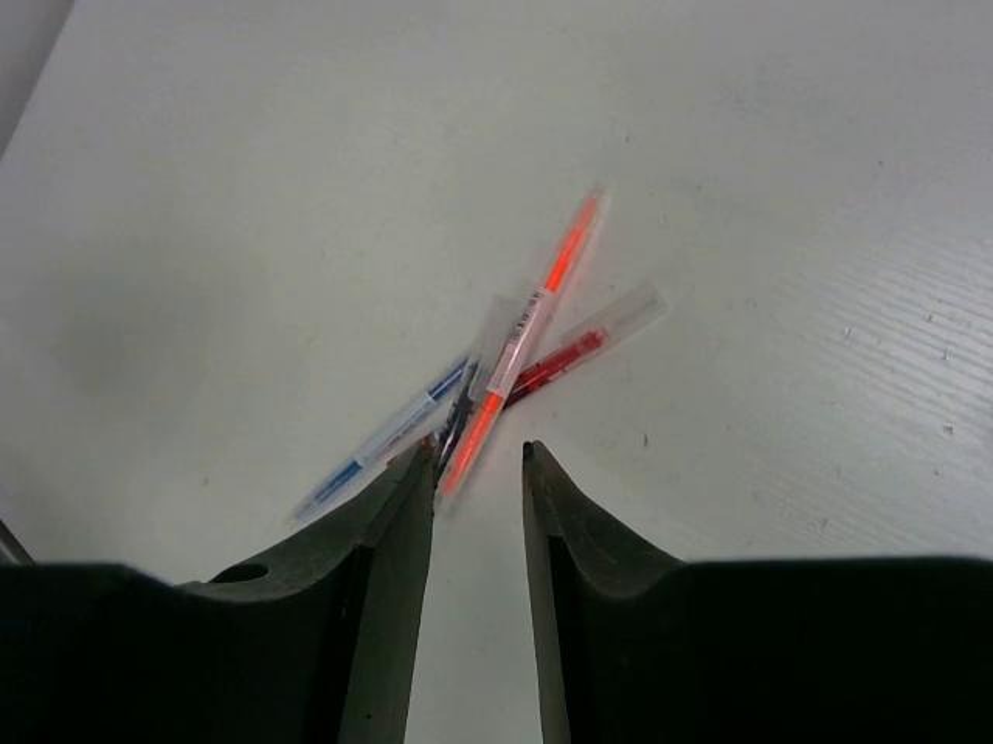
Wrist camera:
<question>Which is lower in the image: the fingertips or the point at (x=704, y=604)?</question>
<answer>The point at (x=704, y=604)</answer>
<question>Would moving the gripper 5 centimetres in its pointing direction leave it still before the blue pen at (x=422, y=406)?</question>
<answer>Yes</answer>
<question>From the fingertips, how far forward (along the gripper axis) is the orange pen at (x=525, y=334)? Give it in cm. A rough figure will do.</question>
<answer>Around 9 centimetres</answer>
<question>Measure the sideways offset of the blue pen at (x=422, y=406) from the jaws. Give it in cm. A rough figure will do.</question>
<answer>3 centimetres to the left</answer>
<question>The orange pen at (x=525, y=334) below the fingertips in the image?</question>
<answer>No</answer>
